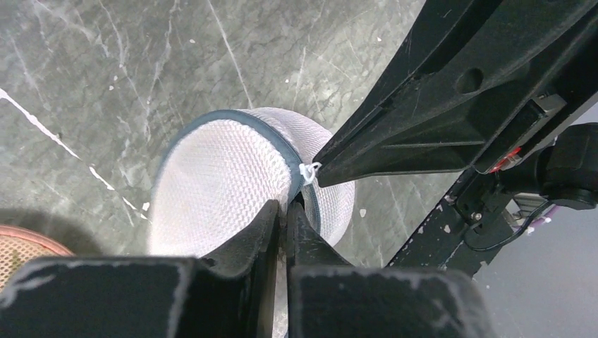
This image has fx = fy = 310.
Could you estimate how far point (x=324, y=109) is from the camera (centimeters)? Close to 36.0 cm.
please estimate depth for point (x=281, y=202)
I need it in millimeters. 145 mm.
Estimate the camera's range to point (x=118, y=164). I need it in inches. Depth: 11.8 in.
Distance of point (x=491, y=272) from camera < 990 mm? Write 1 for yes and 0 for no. 1
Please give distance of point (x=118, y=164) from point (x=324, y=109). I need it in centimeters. About 22.8 cm.
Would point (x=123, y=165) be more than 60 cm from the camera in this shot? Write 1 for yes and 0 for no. 0
